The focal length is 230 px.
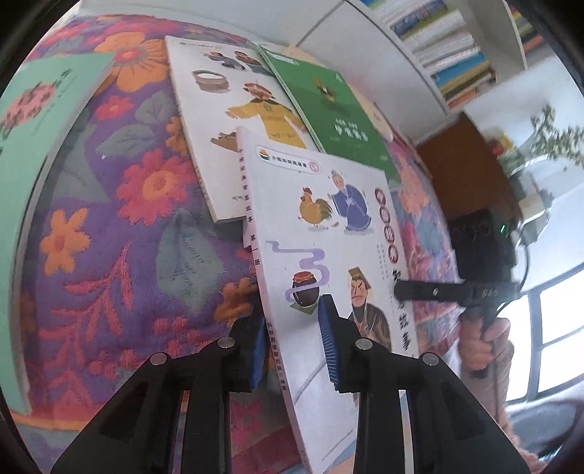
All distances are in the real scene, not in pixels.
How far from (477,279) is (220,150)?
11.77 inches

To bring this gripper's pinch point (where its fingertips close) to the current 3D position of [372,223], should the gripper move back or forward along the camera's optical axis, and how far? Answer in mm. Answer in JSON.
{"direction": "forward", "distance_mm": 64}

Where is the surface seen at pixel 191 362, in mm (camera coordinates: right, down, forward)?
(-35, 43, 67)

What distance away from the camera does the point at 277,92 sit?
186mm

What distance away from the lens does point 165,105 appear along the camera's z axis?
11.8cm

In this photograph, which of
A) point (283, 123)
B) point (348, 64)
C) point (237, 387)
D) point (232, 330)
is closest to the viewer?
point (237, 387)

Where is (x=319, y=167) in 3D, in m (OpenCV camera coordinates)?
(0.024, -0.060, 0.172)

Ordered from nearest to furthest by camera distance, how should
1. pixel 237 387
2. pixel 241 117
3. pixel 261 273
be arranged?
1. pixel 237 387
2. pixel 261 273
3. pixel 241 117

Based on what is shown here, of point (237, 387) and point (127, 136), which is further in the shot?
point (127, 136)

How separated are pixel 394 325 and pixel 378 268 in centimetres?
5.5

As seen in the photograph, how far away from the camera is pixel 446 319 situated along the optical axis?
0.28m

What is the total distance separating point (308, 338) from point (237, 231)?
2.88 inches

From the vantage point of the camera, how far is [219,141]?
12.5cm

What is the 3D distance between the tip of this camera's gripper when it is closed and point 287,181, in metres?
0.08

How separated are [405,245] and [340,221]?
135 mm

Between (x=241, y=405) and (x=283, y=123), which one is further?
(x=283, y=123)

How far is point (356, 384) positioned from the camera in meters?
0.06

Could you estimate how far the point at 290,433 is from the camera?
9.6cm

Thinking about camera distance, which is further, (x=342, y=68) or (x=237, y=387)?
(x=342, y=68)

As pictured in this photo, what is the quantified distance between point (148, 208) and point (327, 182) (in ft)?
0.42

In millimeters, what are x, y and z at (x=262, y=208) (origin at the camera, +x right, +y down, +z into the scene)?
(-15, -20, 127)

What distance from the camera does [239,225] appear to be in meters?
0.12

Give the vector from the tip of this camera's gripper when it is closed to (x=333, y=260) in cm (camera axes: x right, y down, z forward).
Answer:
(3.0, -2.3, 2.0)

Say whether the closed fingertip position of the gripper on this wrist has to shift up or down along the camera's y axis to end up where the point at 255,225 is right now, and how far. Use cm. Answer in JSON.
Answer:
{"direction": "up", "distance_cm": 4.5}

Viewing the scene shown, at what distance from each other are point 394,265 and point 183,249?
0.19 metres

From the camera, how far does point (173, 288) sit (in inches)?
3.59

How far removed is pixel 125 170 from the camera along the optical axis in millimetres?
91
